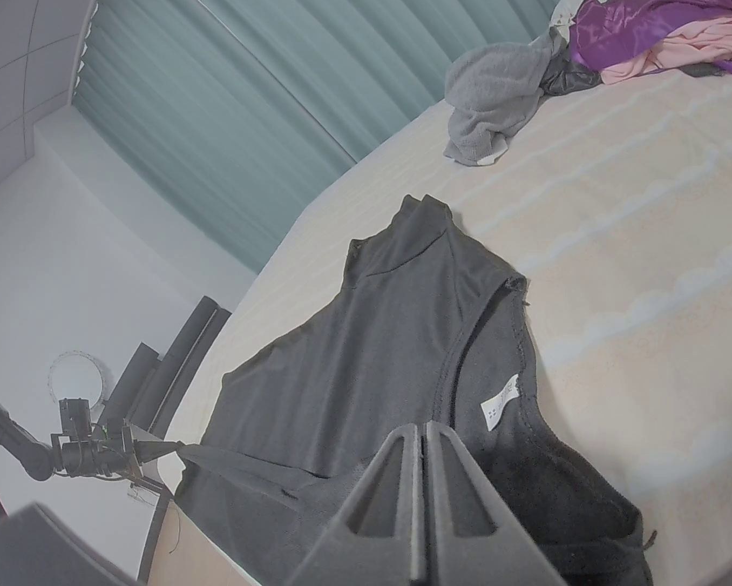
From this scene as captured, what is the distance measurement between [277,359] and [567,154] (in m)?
0.454

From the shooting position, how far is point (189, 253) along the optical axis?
7.549 feet

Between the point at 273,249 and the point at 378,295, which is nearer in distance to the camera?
the point at 378,295

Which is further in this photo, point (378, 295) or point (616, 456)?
point (378, 295)

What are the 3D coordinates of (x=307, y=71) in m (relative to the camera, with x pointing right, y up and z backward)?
(-0.369, 1.208, -1.297)

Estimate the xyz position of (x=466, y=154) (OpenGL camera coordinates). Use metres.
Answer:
(0.127, 0.183, -0.326)

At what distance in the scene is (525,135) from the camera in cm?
29.6

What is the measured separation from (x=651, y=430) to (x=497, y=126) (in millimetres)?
370

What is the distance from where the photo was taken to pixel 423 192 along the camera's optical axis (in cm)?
41.0

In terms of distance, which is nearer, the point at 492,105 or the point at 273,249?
the point at 492,105

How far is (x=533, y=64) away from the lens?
29.0 centimetres

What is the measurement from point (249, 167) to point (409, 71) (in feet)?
4.104

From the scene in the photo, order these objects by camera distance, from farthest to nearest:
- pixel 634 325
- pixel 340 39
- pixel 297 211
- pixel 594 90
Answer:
pixel 297 211
pixel 340 39
pixel 594 90
pixel 634 325

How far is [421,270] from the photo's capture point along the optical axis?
268 mm

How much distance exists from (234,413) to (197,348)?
2.055m

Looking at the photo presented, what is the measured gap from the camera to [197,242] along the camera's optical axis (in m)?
2.368

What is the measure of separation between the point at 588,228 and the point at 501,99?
0.271 m

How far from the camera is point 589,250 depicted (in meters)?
0.144

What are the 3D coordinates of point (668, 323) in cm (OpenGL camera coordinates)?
(14.4, -1.6, -8.6)

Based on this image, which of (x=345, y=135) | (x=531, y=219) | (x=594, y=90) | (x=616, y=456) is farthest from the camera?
(x=345, y=135)

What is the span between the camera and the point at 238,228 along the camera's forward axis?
2304 millimetres

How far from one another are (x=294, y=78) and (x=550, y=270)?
1761mm

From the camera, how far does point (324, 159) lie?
1.662 meters
